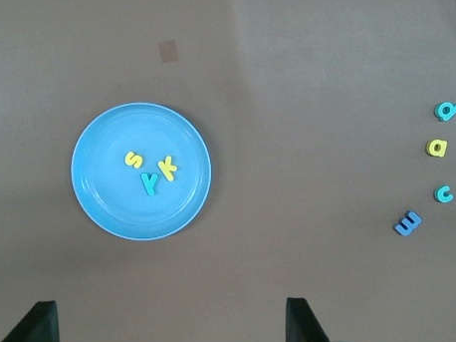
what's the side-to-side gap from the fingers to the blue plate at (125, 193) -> 96 millimetres to the left.
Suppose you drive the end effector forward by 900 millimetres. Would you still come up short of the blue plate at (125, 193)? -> No.
